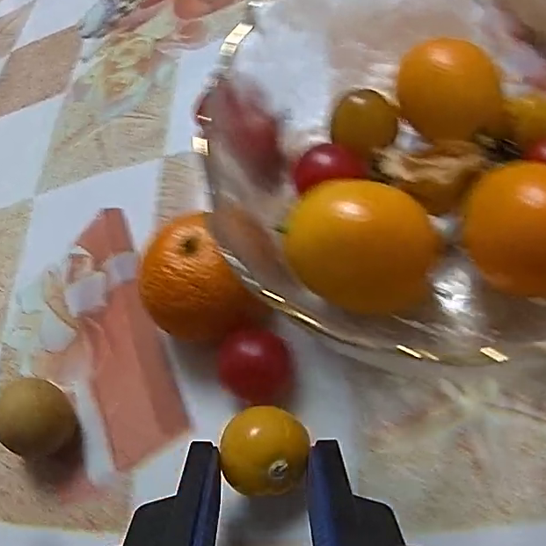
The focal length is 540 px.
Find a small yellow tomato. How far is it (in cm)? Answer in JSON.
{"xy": [265, 451], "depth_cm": 12.0}
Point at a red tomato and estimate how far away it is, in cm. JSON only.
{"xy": [257, 363], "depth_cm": 13.4}
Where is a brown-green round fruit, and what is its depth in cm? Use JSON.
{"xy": [34, 418], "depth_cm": 14.6}
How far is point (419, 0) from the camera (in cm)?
14.0
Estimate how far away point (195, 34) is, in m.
0.223
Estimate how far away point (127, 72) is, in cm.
22.7
